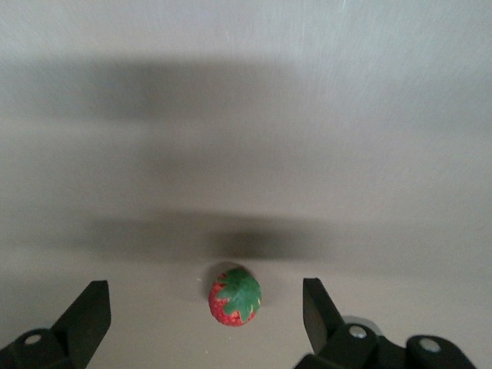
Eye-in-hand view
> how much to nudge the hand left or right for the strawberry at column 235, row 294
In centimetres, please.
About 1.5 cm right, I think.
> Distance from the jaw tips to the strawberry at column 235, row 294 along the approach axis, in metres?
0.022 m from the fingertips.
